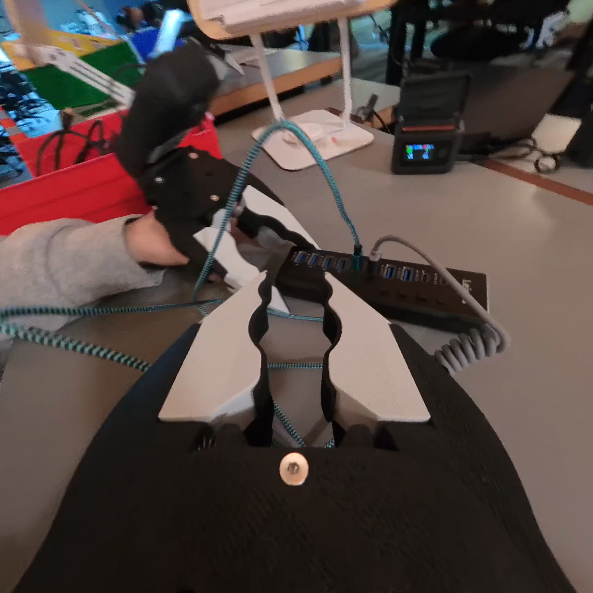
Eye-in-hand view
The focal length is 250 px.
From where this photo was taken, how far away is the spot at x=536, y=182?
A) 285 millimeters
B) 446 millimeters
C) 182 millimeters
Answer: A
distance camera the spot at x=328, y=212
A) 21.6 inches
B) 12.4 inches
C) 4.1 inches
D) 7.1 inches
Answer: B
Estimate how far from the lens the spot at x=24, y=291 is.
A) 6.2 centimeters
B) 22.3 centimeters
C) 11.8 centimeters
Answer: B
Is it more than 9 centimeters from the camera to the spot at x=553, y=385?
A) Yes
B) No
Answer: A
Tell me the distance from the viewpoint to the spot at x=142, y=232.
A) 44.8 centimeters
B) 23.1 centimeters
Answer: B
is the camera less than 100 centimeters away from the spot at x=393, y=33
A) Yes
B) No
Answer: B
